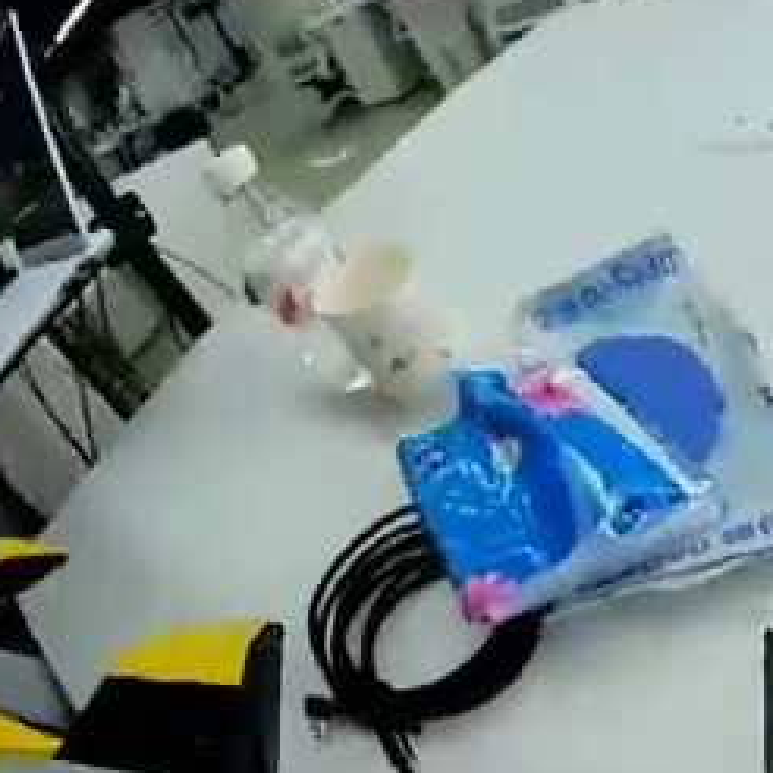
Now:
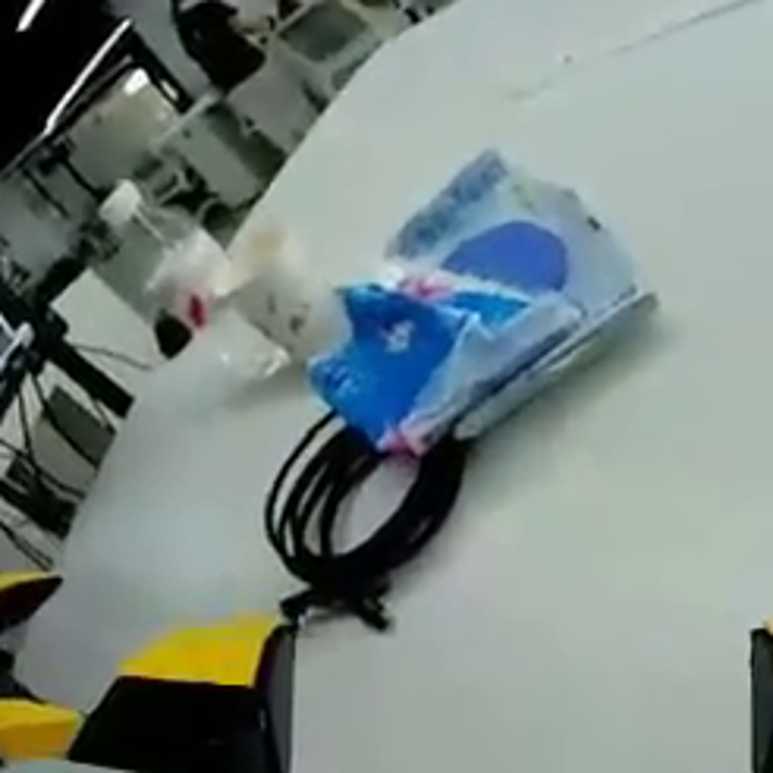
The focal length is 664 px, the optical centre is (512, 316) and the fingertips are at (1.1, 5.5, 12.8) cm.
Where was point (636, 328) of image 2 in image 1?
out of view
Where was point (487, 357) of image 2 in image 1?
[606, 555]
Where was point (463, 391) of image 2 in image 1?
[565, 572]
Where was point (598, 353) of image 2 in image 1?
[729, 575]
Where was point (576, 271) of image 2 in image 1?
[728, 445]
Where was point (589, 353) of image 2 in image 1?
[719, 575]
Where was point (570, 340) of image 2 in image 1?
[702, 556]
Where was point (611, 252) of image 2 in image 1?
out of view
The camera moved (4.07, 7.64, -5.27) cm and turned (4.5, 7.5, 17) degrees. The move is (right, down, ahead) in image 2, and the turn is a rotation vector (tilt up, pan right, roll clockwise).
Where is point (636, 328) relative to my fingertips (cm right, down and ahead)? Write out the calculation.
Match in image 1: out of view, so can't triangulate
Estimated depth: about 29.3 cm
Right of the camera = (x - centre x) * depth / focal length = (636 - 512) * 29.3 / 664 = 5.5 cm
Down from the camera = (y - centre y) * depth / focal length = (328 - 316) * 29.3 / 664 = 0.5 cm
From the fingertips = (right, down, depth) - fingertips = (5.5, 0.5, 29.3) - (1.1, 5.5, 12.8) = (4.4, -5.0, 16.5) cm
Between the fingers? no
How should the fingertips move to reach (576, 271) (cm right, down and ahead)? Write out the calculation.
Match in image 1: (728, 445)
Lens distortion: small
With the camera's turn undone = (728, 445) rotated by (-4.5, -7.5, -17) degrees = (674, 438)
Shift in y = 438 - 271 = 167 px
Pixels from centre = 438 - 316 = 122 px
Depth = (focal length * move down - pixels from centre * move ahead) / shift = (664 * 7.64 - 122 * (-5.27)) / 167 = (5072.96 - (-642.94)) / 167 = 5715.9 / 167 = 34.2 cm
Right of the camera = (x - centre x) * depth / focal length = (576 - 512) * 34.2 / 664 = 3.3 cm
Down from the camera = (y - centre y) * depth / focal length = (271 - 316) * 34.2 / 664 = -2.3 cm
From the fingertips = (right, down, depth) - fingertips = (3.3, -2.3, 34.2) - (1.1, 5.5, 12.8) = (2.2, -7.8, 21.4) cm
Between the fingers? no
